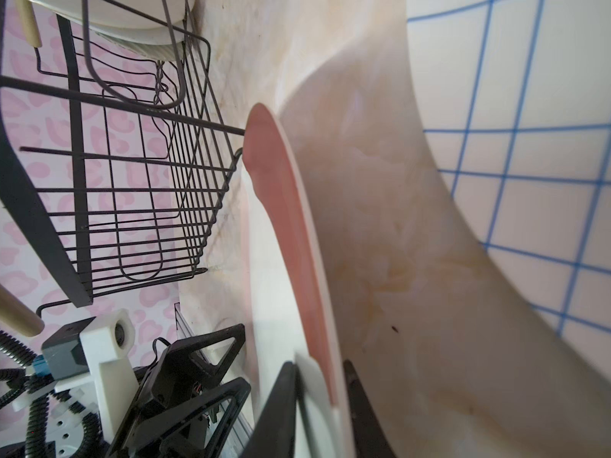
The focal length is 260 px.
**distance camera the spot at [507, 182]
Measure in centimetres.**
~7.3 centimetres

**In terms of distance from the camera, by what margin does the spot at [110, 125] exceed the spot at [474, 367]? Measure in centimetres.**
~58.7 centimetres

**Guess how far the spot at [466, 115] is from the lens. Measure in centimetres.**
~8.0 centimetres

